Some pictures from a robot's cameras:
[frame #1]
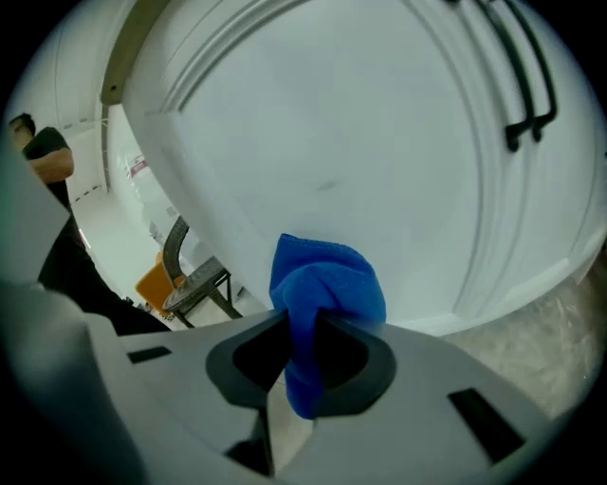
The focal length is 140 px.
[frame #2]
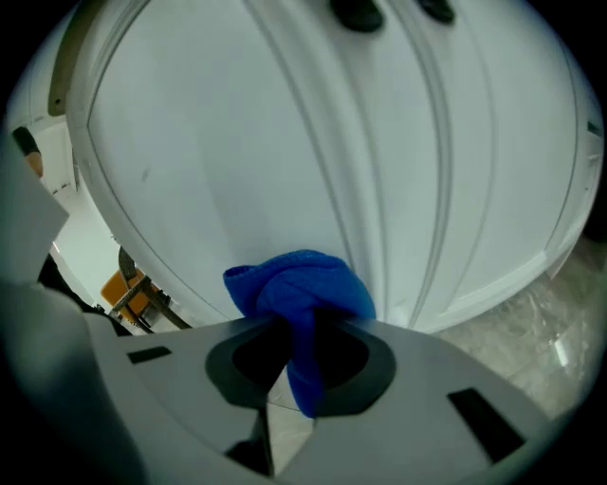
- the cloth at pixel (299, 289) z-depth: 0.09 metres.
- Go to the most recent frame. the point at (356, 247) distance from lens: 0.08 metres.
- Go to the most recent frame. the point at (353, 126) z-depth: 0.04 metres.
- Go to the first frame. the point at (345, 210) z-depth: 0.10 metres.
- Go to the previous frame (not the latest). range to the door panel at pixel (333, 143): 0.07 metres.
